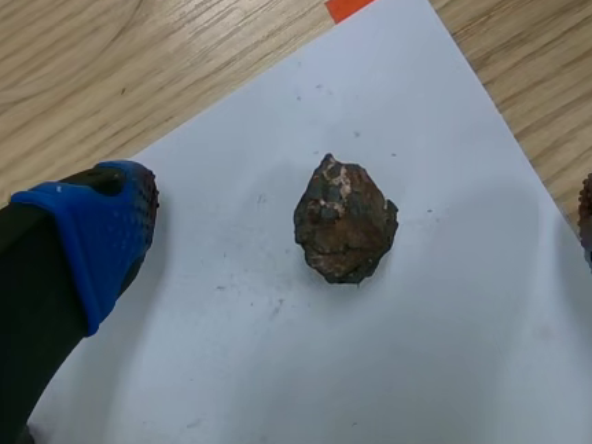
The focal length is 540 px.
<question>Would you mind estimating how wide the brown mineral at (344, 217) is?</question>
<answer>2.1 centimetres</answer>
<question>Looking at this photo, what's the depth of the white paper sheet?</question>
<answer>12.8 centimetres</answer>
